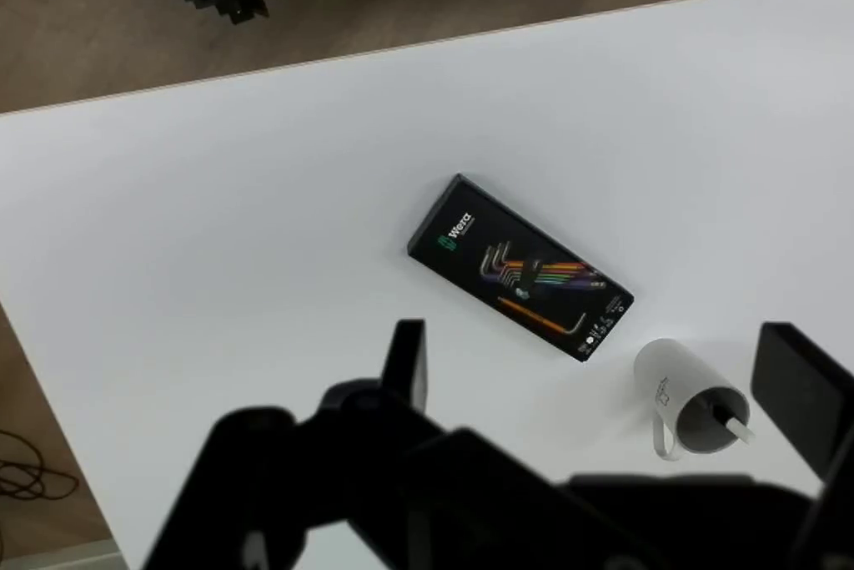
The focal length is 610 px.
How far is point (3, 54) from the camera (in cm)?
117.7
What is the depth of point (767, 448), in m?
0.84
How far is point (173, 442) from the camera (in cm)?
69.3
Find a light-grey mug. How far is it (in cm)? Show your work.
Position in the image: (675, 375)
Edges: (677, 341), (709, 453)
Size in pixels = sqrt((709 - 677)**2 + (453 - 341)**2) = 116 px
True size ~ 13.4 cm
Distance from the camera = focal length * true size / size in pixels = 610 * 13.4 / 116 = 70.5 cm
